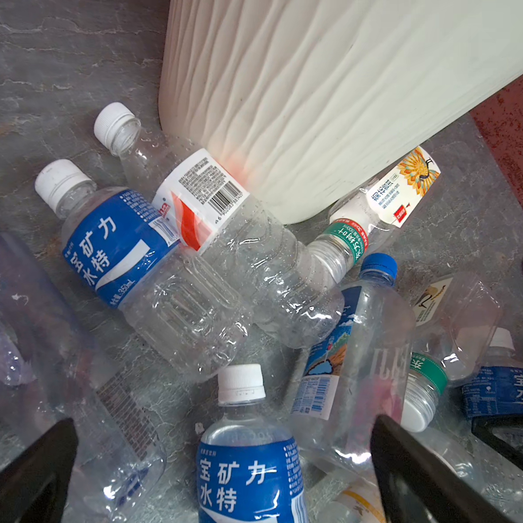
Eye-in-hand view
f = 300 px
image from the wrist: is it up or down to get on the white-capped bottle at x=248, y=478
Down.
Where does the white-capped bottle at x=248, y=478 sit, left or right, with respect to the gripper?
Right.
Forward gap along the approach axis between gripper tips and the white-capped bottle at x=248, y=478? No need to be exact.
3 centimetres.
